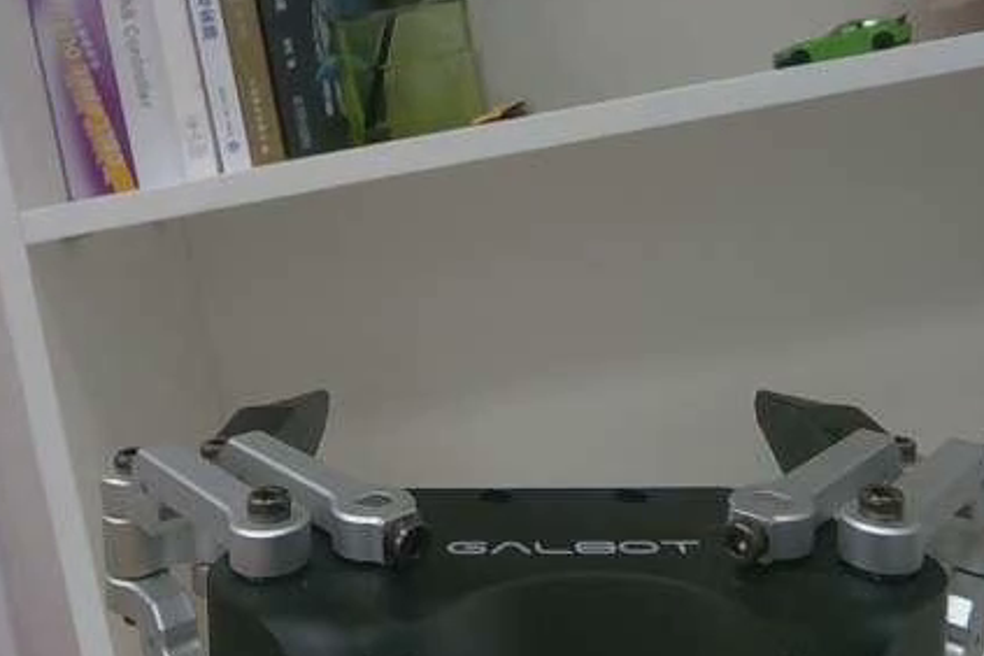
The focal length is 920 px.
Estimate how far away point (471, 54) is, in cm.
59.7
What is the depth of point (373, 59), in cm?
60.0
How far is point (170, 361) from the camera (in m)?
0.652
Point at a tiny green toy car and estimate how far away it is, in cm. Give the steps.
Pixel: (857, 36)
Endpoints: (778, 51), (911, 27)
Size in pixels = √((911 − 778)² + (51 − 27)²) = 135 px
Physical size ≈ 7.9 cm
Depth = focal length × physical size / size in pixels = 920 × 7.9 / 135 = 53.8 cm
